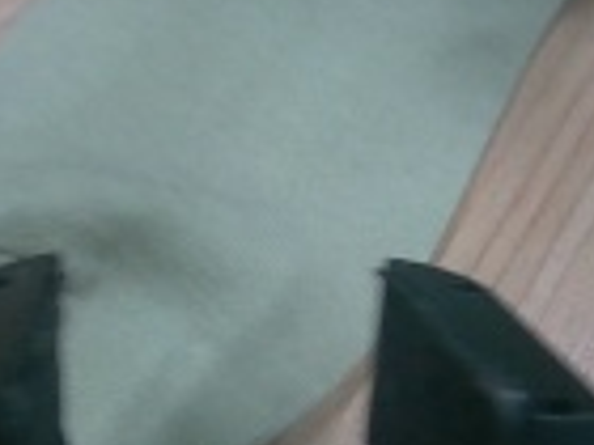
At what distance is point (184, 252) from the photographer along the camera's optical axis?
5.49 inches

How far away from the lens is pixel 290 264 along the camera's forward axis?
0.142 meters

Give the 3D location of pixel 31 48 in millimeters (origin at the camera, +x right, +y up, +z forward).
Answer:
(-45, 29, 153)

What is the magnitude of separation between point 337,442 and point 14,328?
60mm

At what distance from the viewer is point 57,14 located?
0.517 ft

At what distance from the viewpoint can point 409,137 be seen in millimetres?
160

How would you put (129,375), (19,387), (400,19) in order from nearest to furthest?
(19,387) < (129,375) < (400,19)

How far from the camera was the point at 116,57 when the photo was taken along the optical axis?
15.6cm

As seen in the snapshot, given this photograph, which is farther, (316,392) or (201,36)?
(201,36)

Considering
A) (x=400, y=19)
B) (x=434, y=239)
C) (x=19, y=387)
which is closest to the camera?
(x=19, y=387)

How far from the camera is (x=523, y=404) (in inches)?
3.01

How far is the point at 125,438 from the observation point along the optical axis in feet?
0.403

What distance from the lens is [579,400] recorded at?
78 millimetres

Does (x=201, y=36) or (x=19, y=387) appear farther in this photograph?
(x=201, y=36)

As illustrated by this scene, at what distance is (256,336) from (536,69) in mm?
74

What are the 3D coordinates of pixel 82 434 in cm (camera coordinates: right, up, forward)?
(-2.9, -2.9, 12.2)

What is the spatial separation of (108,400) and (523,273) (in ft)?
0.223

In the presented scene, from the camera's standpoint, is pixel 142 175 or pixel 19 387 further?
pixel 142 175

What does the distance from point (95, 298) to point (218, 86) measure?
45 millimetres

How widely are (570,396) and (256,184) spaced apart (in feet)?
0.258

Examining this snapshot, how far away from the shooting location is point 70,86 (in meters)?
0.151

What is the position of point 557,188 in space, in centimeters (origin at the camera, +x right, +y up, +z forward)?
(4.1, 0.5, 16.1)
